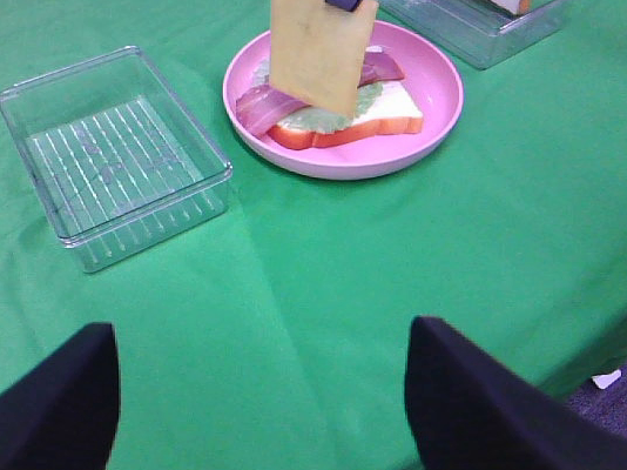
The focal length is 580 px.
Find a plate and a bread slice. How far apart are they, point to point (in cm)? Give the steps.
Plate: pixel (432, 81), depth ≈ 53.6 cm
Bread slice: pixel (388, 111), depth ≈ 50.2 cm
Offset in the image plane ≈ 5.8 cm
Depth offset = 53.6 - 50.2 = 3.4 cm
Total distance = √(offset in the image plane² + depth offset²) = √(5.8² + 3.4²) = 6.7 cm
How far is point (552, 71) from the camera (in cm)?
56.6
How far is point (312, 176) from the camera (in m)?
0.484
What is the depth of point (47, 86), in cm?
51.1
